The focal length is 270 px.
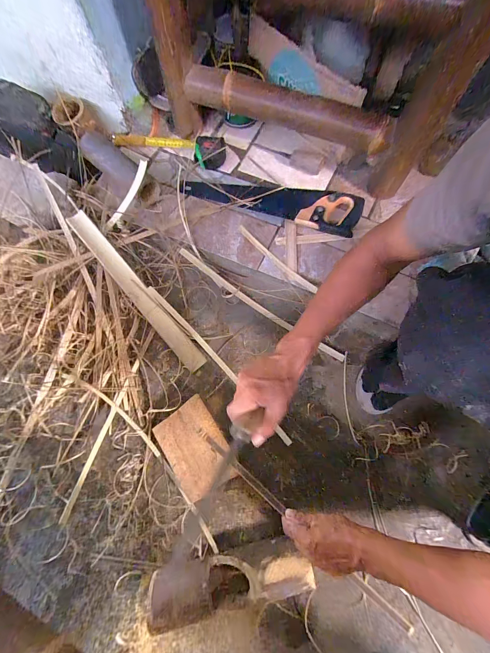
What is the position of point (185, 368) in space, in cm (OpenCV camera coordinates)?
(-12.9, 9.2, 58.9)

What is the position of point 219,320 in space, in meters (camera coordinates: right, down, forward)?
(-0.060, -0.013, 0.639)

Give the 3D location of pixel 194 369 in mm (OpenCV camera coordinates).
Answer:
(-111, 95, 603)

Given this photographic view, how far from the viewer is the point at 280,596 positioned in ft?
1.495

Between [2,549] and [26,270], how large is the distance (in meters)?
0.556

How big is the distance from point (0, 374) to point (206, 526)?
0.549 metres

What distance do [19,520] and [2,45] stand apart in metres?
1.090

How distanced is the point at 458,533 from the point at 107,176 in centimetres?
109.5

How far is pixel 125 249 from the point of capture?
640 mm

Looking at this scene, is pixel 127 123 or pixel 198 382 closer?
pixel 198 382

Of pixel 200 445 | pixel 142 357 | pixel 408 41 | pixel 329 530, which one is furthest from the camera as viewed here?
pixel 408 41

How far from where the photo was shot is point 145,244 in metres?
0.673

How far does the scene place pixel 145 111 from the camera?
721mm

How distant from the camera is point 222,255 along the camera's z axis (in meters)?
0.649

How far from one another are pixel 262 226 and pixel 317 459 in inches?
21.37

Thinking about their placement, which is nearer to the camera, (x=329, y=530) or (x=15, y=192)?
(x=329, y=530)

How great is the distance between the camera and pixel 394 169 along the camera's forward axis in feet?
2.085

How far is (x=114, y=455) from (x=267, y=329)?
42.1cm

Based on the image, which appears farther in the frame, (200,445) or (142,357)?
(142,357)

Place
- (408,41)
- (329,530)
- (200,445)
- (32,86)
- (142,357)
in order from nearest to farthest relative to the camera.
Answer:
(329,530) < (200,445) < (142,357) < (408,41) < (32,86)

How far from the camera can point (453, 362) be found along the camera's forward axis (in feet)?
1.778

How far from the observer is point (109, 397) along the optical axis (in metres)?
0.561

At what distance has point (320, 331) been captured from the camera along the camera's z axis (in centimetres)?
41.6
